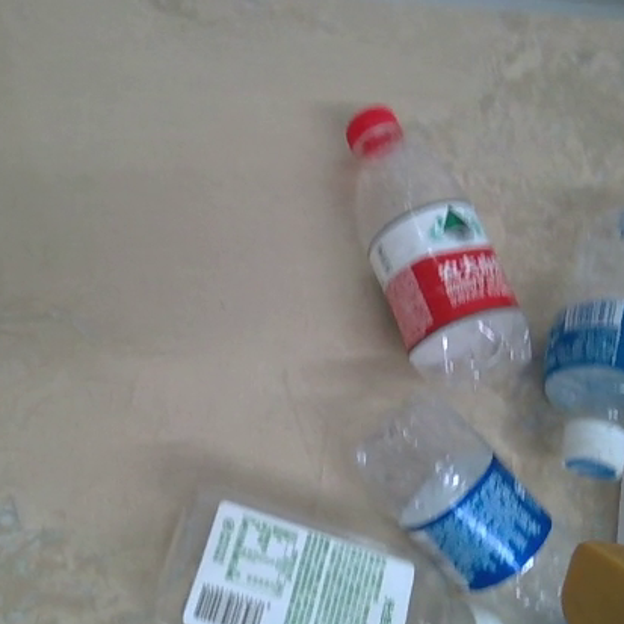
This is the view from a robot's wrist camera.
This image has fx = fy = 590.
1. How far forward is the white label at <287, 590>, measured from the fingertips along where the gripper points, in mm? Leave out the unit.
111
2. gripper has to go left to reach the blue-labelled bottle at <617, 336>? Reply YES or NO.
NO
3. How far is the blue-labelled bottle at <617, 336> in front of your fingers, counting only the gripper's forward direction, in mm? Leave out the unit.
212
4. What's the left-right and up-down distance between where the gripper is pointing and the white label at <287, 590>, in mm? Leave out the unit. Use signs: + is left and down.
-9, 125
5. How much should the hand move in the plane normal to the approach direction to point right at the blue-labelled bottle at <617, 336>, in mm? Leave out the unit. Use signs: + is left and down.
-183, 52
